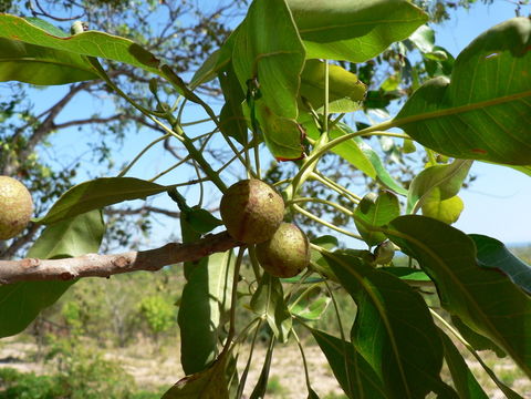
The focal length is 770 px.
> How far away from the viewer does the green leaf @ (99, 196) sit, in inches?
The green leaf @ (99, 196) is at a depth of 18.6 inches.
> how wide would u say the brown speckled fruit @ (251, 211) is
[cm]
The width across the brown speckled fruit @ (251, 211) works out to 3.6 centimeters.
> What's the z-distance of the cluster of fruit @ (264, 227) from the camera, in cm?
The cluster of fruit @ (264, 227) has a depth from the camera of 43.2 centimeters.
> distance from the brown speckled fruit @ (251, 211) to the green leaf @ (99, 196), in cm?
Between the brown speckled fruit @ (251, 211) and the green leaf @ (99, 196), the distance is 10.6 centimeters.
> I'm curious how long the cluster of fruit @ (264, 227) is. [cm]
At its longest, the cluster of fruit @ (264, 227) measures roughly 6.2 centimeters.
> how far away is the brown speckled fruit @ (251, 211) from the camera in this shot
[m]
Relative to the camera, the brown speckled fruit @ (251, 211) sits at a depth of 0.424 meters.
